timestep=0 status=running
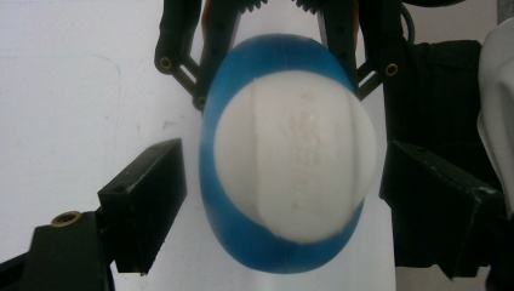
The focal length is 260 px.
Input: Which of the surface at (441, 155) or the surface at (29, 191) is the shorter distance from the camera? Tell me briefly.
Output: The nearer one is the surface at (29, 191).
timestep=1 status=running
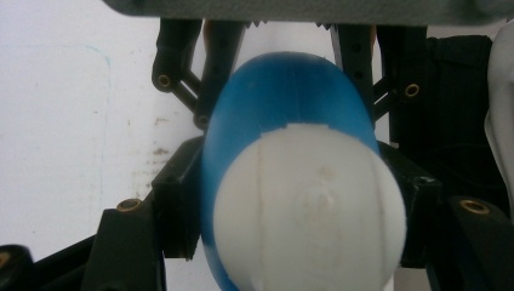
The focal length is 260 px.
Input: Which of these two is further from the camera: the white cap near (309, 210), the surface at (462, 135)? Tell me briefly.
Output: I think the surface at (462, 135).
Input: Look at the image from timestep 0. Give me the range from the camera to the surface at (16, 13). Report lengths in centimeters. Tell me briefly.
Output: 31.8 cm from the camera.
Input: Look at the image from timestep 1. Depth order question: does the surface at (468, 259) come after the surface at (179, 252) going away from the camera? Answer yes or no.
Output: no
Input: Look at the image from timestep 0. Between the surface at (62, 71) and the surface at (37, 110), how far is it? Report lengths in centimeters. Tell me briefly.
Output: roughly 5.4 cm
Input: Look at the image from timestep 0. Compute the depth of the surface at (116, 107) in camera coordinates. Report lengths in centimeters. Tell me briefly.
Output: The surface at (116, 107) sits about 29.9 cm away.
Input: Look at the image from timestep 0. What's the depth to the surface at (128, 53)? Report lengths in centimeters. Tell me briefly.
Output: That's 30.8 cm.
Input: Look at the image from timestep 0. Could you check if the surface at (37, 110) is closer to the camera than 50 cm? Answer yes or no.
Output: yes
